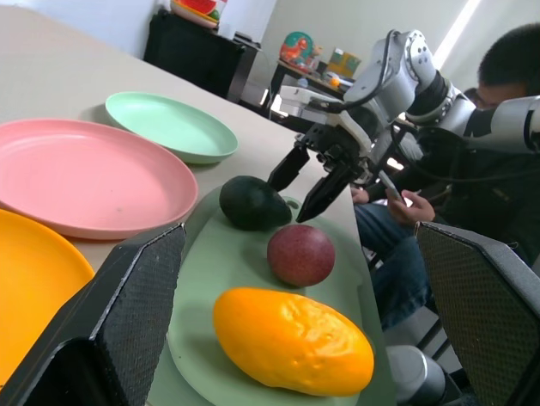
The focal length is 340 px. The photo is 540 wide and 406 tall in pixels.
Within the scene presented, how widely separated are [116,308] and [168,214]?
0.273 m

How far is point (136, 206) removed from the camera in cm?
31.9

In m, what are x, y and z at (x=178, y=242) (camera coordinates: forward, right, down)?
(0.097, -0.026, 0.011)

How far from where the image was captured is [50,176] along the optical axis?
1.009 ft

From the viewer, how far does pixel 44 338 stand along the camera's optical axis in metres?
0.057

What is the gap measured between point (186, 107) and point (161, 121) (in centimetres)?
7.5

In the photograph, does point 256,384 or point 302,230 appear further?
point 302,230

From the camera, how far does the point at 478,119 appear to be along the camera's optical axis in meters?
0.429

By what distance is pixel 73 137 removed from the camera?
0.379 meters

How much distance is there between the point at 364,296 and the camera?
34.8 cm

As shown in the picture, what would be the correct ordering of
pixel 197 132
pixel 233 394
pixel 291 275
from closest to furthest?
1. pixel 233 394
2. pixel 291 275
3. pixel 197 132

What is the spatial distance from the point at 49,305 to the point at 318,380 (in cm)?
16.8

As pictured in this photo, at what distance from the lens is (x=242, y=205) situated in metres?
0.338

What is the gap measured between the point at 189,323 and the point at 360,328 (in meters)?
0.156

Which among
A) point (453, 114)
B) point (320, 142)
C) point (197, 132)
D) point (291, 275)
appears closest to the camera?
point (291, 275)

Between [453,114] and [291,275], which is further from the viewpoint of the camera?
[453,114]

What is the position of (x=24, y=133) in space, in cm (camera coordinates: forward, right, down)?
(34.1, -24.9, -7.0)

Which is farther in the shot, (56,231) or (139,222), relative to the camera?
(139,222)

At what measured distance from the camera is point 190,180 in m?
0.365

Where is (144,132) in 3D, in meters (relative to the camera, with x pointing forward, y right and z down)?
(0.474, -0.175, -0.098)

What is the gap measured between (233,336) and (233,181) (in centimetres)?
18.6

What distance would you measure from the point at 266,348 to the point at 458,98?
412mm

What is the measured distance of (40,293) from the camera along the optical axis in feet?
0.684
